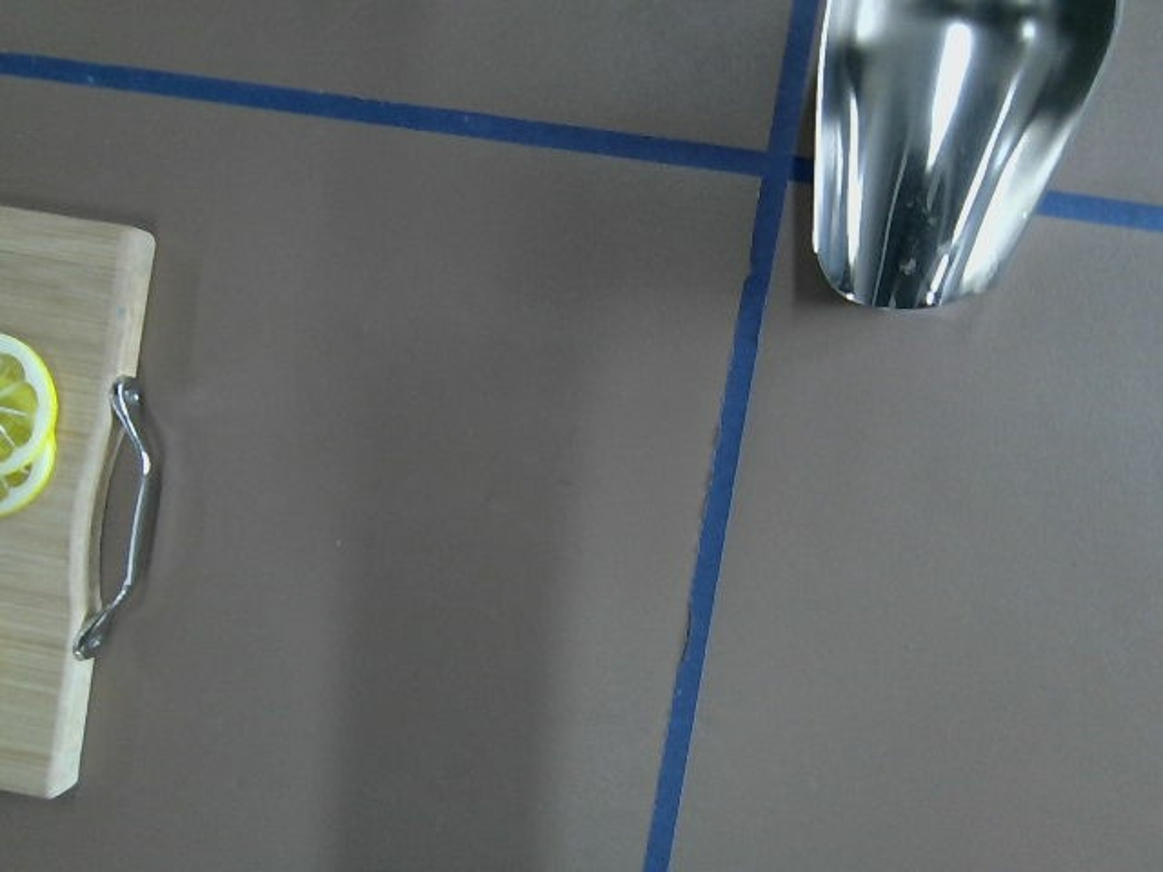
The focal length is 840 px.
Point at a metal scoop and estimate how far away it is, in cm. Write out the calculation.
Pixel: (945, 146)
Endpoints: (815, 155), (1062, 155)
Size in pixels = 1062 − 815 = 247 px
Real size ≈ 9.1 cm
Distance = focal length × real size / size in pixels = 840 × 9.1 / 247 = 30.9 cm
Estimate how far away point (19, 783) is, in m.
0.350
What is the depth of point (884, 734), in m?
0.342
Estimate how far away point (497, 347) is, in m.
0.346
